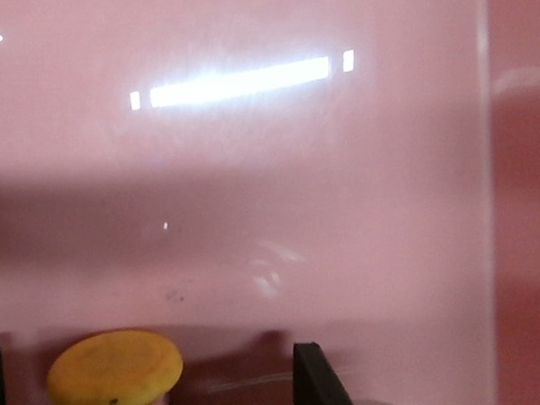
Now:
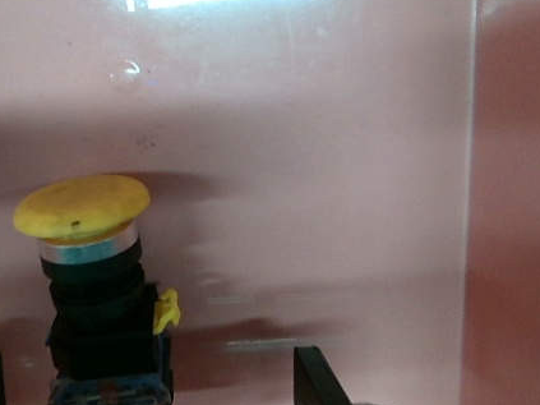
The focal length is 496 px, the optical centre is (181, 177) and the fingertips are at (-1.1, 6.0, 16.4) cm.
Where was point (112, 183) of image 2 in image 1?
[144, 344]
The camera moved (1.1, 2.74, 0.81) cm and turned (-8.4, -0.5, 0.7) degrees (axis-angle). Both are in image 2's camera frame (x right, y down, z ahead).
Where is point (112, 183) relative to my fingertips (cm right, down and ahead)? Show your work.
Same point in image 1: (144, 344)
Lens distortion: small
With the camera's turn undone = (144, 344) rotated by (8.4, 0.5, -0.7) degrees = (151, 267)
Shift in y = 267 − 183 = 84 px
Pixels from centre = 267 − 177 = 90 px
Depth = (focal length × move down − pixels from centre × move ahead) / shift = (496 × 2.74 − 90 × 0.81) / 84 = (1359.04 − 72.9) / 84 = 1286.14 / 84 = 15.3 cm
Right of the camera = (x − centre x) × depth / focal length = (112 − 181) × 15.3 / 496 = -2.1 cm
Down from the camera = (y − centre y) × depth / focal length = (183 − 177) × 15.3 / 496 = 0.2 cm
From the fingertips = (right, down, depth) − fingertips = (-2.1, 0.2, 15.3) − (-1.1, 6.0, 16.4) = (-1.0, -5.8, -1.1) cm
If I closed now, would that point be between the fingertips? no
